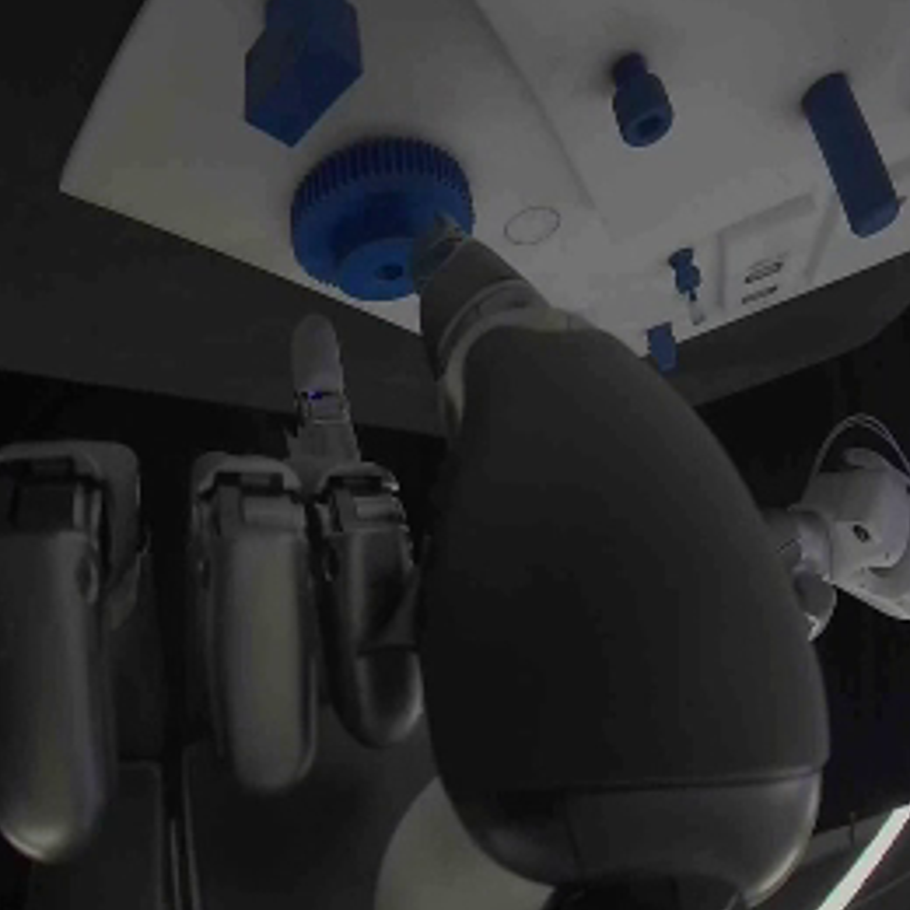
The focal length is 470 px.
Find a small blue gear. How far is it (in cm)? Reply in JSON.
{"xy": [355, 222], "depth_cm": 13.4}
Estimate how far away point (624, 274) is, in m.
0.23
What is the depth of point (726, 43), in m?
0.09
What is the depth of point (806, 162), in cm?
15.2
